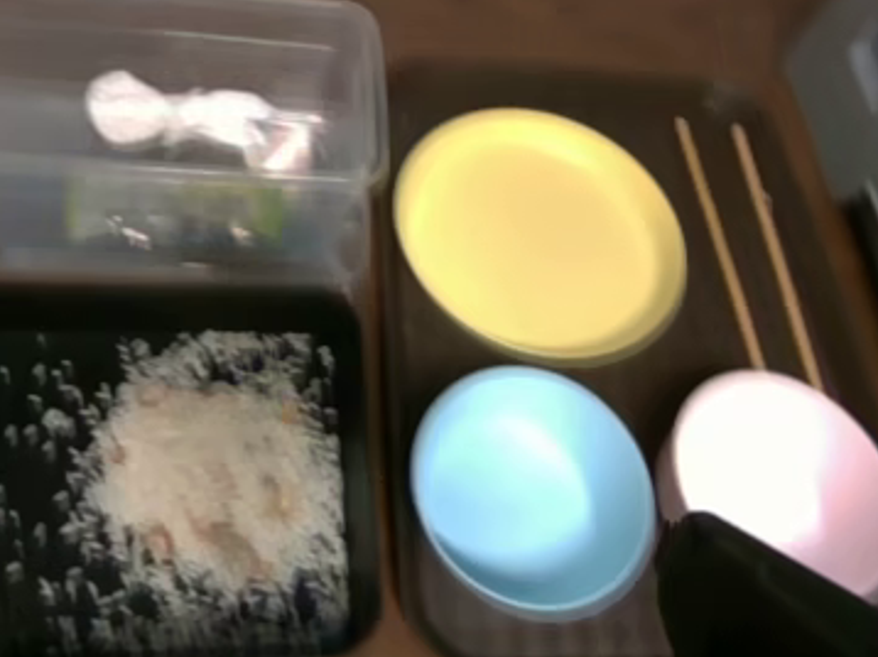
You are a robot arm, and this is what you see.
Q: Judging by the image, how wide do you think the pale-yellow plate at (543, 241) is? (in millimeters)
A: I'd say 189 mm.
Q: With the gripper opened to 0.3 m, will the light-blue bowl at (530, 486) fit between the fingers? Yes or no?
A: Yes
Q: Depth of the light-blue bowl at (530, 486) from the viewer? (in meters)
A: Roughly 0.423 m from the viewpoint.
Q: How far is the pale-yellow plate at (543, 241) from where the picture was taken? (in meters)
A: 0.512 m, roughly.
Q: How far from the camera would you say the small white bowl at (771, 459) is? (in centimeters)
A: Somewhere near 44.0 cm.
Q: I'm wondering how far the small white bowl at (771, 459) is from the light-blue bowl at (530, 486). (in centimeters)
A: 14.0 cm
